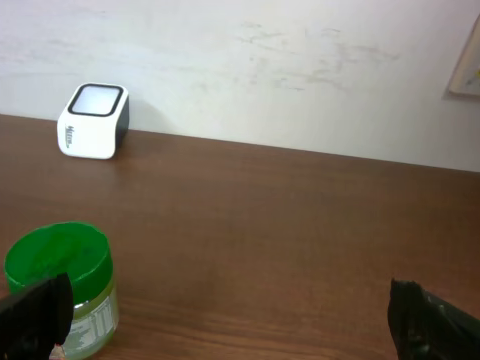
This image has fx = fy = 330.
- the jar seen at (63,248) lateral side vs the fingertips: left
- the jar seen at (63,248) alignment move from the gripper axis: 0.11m to the left, 0.06m down
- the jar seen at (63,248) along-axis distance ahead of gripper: 0.11m
